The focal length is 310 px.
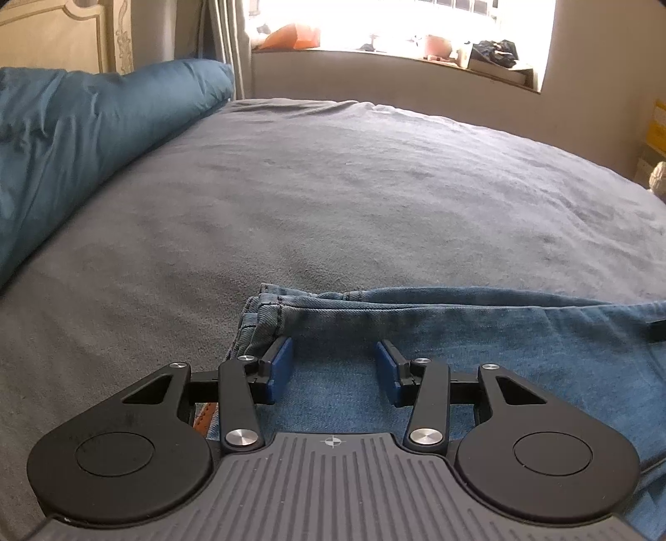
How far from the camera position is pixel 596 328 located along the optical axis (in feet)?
0.57

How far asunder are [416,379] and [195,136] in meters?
0.56

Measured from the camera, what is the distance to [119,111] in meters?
0.33

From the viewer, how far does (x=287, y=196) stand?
13.00 inches

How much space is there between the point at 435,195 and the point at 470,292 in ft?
0.61

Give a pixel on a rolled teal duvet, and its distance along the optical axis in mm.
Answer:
(83, 137), 275 mm

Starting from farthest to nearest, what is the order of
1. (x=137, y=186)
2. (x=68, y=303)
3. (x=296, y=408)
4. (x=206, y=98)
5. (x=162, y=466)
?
(x=206, y=98)
(x=137, y=186)
(x=68, y=303)
(x=296, y=408)
(x=162, y=466)

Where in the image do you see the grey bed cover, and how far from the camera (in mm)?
(333, 187), 348 mm

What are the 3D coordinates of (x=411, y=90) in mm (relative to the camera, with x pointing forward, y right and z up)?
(1204, 342, 831)

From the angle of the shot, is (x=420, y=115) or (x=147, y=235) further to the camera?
(x=420, y=115)

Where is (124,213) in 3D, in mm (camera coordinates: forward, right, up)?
(294, -242, 70)

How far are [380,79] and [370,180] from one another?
1.14m

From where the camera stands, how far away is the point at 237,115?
0.61 meters

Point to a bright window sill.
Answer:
(416,52)

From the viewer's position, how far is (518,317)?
175mm

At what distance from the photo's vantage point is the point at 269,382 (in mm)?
102

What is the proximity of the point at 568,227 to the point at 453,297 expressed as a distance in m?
0.28

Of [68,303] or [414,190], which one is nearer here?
[68,303]

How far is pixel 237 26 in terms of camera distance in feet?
3.33

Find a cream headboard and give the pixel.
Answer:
[50,33]

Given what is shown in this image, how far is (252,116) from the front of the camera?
59.7 centimetres
